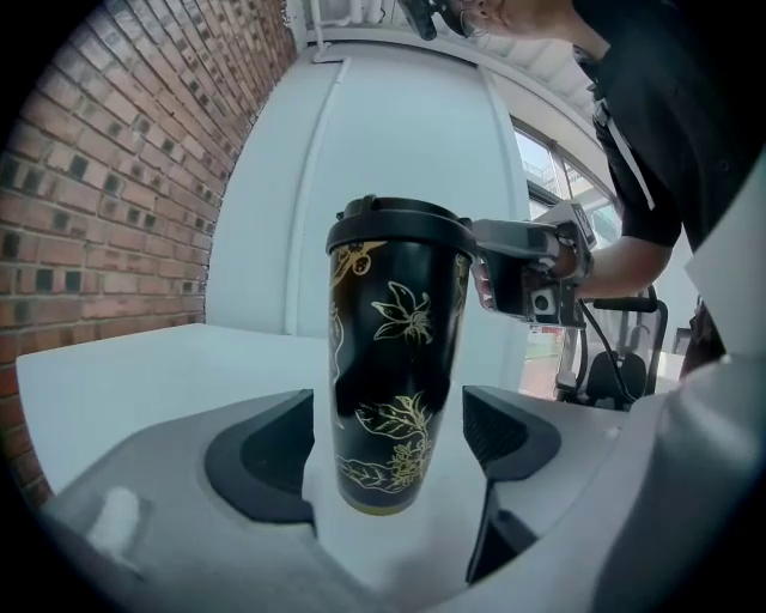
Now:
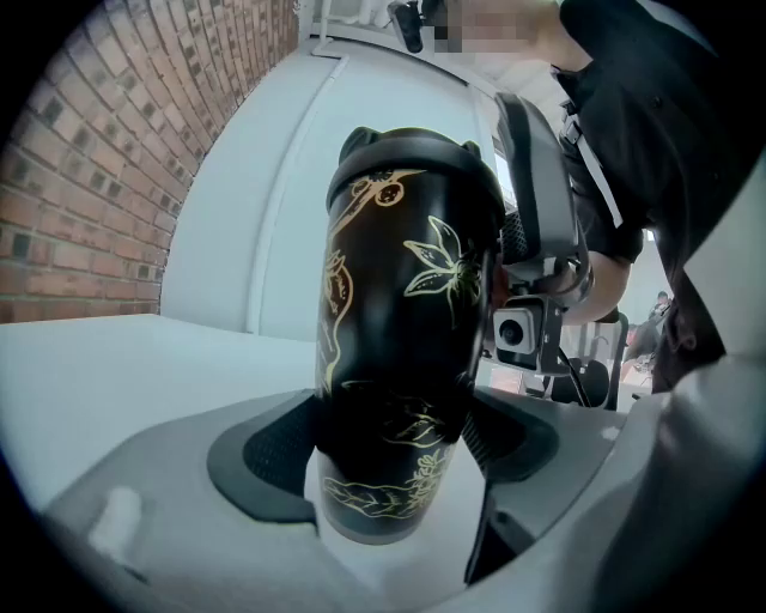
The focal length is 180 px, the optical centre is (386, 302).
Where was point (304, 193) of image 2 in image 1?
[327, 200]
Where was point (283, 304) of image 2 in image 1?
[316, 306]
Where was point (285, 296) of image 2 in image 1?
[318, 299]
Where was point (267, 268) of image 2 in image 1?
[300, 274]
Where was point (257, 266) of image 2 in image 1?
[291, 273]
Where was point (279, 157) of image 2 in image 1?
[299, 168]
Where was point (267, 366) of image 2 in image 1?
[305, 363]
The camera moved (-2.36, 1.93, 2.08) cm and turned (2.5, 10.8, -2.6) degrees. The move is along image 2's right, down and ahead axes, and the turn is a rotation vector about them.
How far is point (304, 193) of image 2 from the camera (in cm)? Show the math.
Same point in image 1: (327, 200)
Lens distortion: too large to triangulate
Depth ≈ 53.8 cm
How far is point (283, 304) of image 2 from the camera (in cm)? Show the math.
Same point in image 1: (316, 306)
Lens distortion: too large to triangulate
Depth ≈ 52.6 cm
